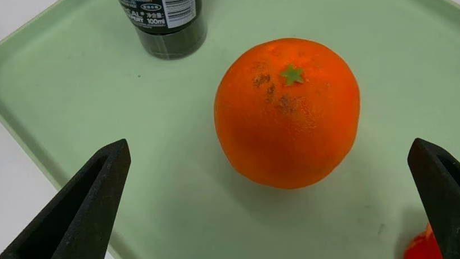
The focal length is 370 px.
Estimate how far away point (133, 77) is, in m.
0.26
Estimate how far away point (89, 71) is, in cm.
25.9
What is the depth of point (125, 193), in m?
0.22
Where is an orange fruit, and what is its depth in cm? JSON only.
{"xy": [287, 105], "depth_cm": 15.5}
